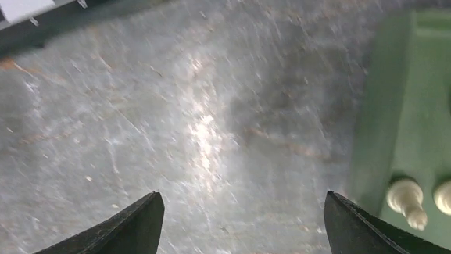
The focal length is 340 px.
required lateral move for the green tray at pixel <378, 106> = right
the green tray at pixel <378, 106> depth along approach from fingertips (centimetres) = 6.0
